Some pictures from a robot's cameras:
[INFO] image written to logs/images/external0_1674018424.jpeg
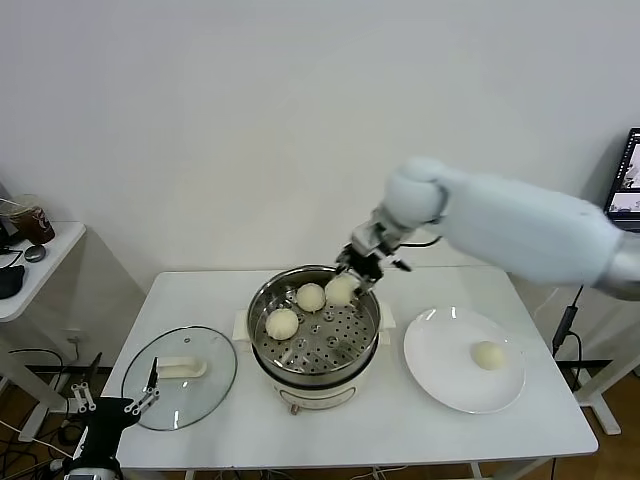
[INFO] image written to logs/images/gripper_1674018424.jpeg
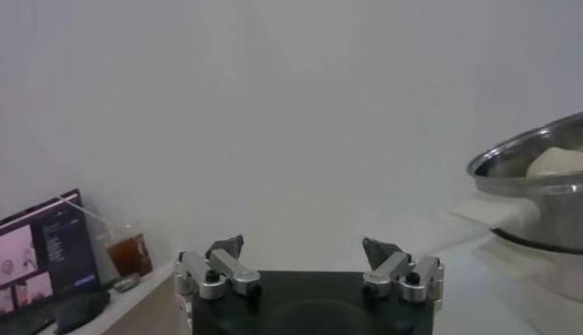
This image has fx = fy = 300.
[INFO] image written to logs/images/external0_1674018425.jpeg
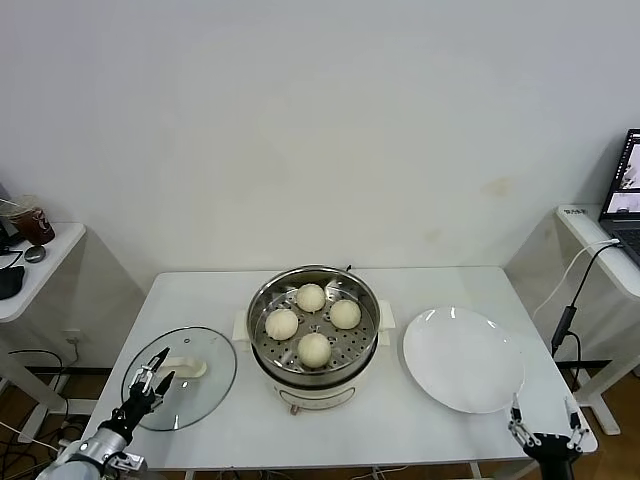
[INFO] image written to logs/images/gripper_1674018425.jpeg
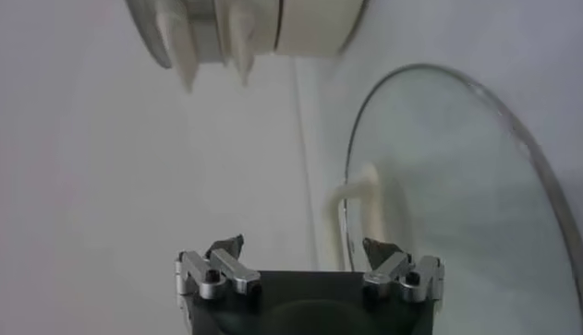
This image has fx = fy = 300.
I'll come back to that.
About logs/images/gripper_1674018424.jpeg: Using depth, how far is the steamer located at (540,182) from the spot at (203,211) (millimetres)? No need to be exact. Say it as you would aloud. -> six hundred thirty-three millimetres
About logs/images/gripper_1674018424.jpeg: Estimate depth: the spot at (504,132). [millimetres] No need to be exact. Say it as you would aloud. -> six hundred thirty-four millimetres
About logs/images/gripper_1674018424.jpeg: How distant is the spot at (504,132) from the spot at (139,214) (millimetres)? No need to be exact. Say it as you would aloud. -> eight hundred forty-six millimetres
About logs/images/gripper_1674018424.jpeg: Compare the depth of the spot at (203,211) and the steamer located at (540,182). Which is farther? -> the spot at (203,211)
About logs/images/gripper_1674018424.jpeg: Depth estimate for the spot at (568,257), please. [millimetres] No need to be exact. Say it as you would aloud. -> two hundred seventy-six millimetres
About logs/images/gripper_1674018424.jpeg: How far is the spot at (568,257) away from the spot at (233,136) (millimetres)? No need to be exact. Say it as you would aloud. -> five hundred ninety-four millimetres
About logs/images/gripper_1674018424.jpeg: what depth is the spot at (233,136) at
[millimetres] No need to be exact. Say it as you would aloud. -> six hundred ninety-eight millimetres
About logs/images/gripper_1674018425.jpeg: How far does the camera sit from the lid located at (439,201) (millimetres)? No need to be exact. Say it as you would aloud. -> two hundred twenty-seven millimetres
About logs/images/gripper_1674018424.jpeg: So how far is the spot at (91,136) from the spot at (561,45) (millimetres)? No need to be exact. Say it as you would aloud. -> one thousand forty-seven millimetres
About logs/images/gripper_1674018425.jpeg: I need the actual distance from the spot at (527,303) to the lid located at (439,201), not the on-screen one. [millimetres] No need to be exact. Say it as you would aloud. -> eighty-two millimetres
